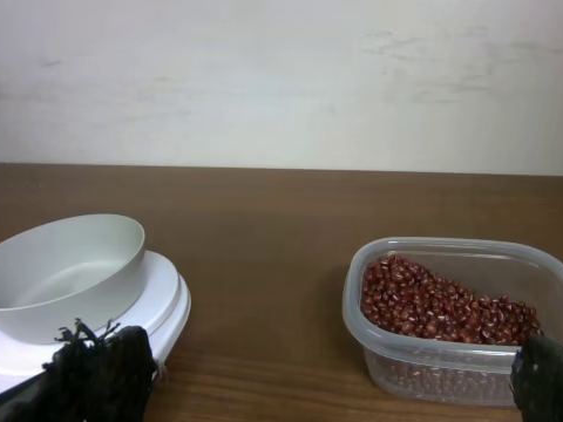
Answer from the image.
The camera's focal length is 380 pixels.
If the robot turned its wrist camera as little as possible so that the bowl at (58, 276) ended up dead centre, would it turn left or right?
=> left
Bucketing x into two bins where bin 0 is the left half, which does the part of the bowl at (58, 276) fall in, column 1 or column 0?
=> column 0
